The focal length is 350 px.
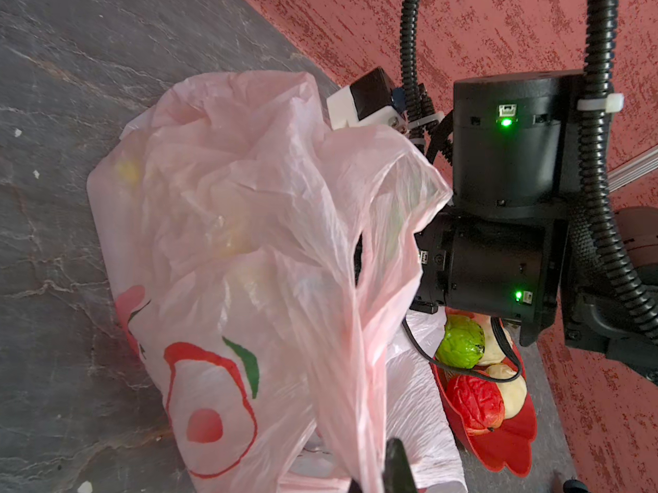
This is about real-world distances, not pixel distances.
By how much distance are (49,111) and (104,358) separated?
0.567ft

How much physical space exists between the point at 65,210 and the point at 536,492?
2.131ft

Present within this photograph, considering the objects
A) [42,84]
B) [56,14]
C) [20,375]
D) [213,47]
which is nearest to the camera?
[20,375]

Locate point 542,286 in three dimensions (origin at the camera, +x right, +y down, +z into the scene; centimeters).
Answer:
(11.3, 2.0, 17.0)

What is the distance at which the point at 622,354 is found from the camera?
150 mm

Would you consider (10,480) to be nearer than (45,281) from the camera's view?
Yes

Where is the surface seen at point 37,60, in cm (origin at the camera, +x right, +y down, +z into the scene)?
(-21.0, -12.7, 29.8)

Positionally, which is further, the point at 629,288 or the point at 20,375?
the point at 20,375

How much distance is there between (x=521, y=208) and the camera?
160mm

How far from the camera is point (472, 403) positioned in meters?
0.388

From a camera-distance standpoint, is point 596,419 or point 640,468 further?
point 596,419

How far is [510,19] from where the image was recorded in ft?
1.778

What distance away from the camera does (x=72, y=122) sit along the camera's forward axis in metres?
0.293

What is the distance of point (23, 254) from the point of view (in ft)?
0.776

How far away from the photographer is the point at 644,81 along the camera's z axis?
60.2 cm

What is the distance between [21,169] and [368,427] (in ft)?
0.924

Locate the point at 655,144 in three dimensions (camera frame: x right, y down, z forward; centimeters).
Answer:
(75.3, -22.2, 71.1)

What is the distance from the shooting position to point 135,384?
0.238m

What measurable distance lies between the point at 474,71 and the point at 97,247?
620 mm

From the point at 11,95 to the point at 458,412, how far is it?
1.514 feet

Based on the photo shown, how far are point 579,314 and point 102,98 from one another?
372 millimetres

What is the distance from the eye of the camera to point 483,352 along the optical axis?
0.427 metres

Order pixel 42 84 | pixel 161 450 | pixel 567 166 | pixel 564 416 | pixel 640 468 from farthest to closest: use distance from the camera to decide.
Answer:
pixel 564 416 → pixel 640 468 → pixel 42 84 → pixel 161 450 → pixel 567 166
